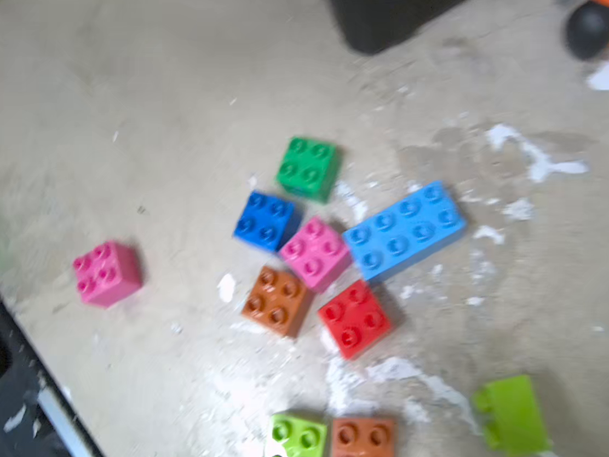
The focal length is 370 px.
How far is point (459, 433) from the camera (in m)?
0.20
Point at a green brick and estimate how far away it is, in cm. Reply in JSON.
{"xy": [513, 429], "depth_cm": 16.8}
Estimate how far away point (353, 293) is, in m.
0.21
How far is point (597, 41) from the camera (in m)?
0.21
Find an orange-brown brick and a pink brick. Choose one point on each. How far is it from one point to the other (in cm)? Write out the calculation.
Orange-brown brick: at (363, 436), depth: about 19.2 cm
Pink brick: at (316, 254), depth: about 22.0 cm
Gap across the image: about 9.4 cm
Depth gap = 22.0 - 19.2 = 2.8 cm
Total distance = sqrt(gap across the image^2 + depth gap^2) = sqrt(9.4^2 + 2.8^2) = 9.8 cm
